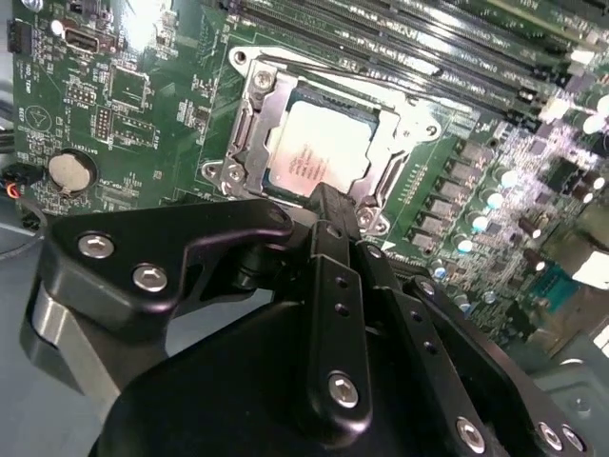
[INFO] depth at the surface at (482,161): 7.4 in
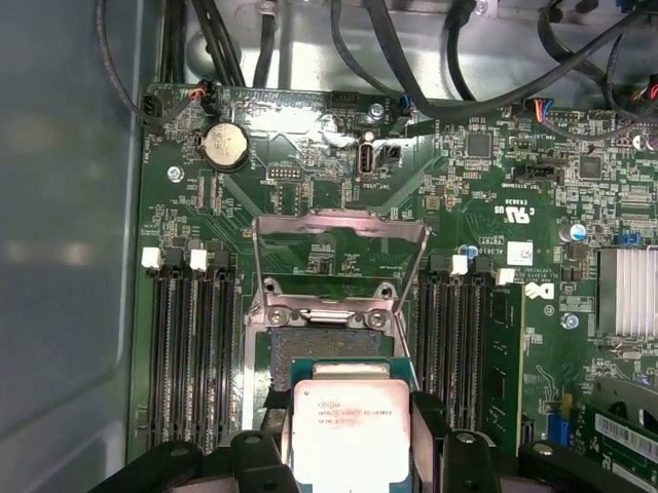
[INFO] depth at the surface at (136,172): 7.5 in
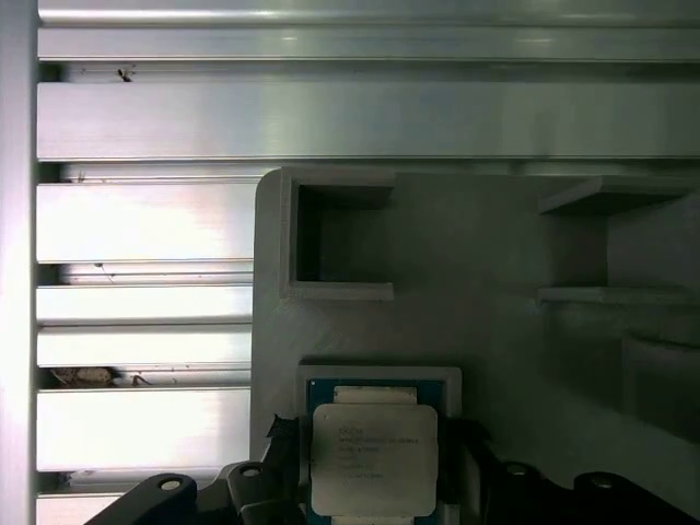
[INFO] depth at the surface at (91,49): 6.7 in
